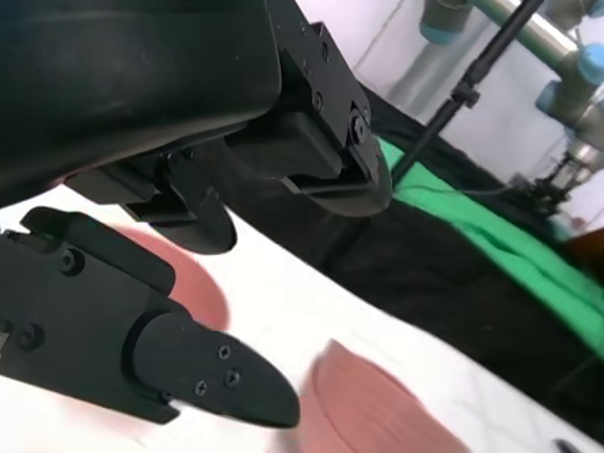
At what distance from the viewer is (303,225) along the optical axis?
90.2 cm

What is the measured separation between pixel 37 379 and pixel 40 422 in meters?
0.230

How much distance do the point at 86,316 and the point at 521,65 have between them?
2052 millimetres

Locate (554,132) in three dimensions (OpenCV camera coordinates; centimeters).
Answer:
(91.0, -34.0, 196.3)

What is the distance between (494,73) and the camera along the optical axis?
1.909 metres

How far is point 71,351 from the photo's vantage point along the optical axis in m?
0.090

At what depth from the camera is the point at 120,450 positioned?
0.961 ft

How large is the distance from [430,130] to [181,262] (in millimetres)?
551

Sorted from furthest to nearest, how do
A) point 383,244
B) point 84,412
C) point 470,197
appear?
point 470,197 → point 383,244 → point 84,412

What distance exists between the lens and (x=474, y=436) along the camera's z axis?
54.8 centimetres

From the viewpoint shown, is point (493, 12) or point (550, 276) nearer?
point (550, 276)

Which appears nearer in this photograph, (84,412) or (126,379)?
(126,379)

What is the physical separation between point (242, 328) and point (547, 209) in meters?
1.121

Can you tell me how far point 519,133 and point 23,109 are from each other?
2.106 meters

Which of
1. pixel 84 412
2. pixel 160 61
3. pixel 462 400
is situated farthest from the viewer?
pixel 462 400

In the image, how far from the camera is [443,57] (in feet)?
5.688

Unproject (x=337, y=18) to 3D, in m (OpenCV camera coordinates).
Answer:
(0.127, -0.755, 1.974)

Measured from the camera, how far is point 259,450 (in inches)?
14.09

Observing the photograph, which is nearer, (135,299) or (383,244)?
(135,299)

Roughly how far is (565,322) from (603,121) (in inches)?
22.43

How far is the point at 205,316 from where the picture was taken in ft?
1.150

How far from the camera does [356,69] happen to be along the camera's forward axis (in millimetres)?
2061

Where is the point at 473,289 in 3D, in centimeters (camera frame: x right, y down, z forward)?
(29.1, 10.8, 92.1)
